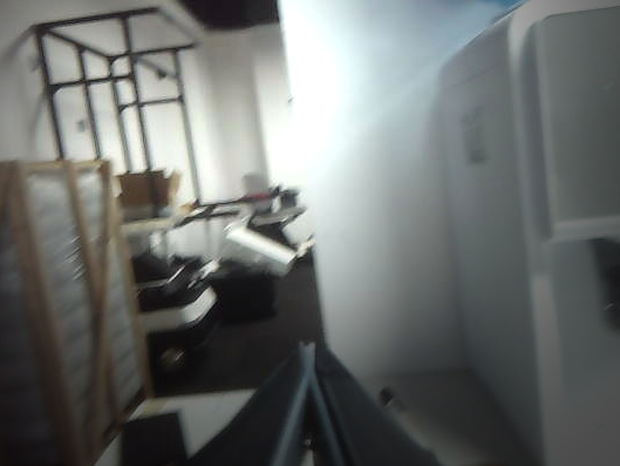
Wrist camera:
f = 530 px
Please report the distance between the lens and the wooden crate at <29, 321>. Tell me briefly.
1.77 m from the camera.
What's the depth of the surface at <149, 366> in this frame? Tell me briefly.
2.53 m, roughly.
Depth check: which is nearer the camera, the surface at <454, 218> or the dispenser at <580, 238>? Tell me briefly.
The dispenser at <580, 238>, it seems.
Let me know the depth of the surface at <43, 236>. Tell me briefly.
Maybe 1.77 m.
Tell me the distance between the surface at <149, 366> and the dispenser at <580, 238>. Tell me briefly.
Somewhere around 2.44 m.
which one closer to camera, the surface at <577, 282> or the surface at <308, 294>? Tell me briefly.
That would be the surface at <577, 282>.
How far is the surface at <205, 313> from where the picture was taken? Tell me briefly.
Somewhere near 2.86 m.
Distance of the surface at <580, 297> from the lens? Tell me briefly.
I'd estimate 0.41 m.
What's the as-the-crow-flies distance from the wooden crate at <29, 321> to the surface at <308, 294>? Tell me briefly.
About 1.89 m, straight-line.
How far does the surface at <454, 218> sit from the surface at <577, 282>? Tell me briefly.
roughly 0.22 m
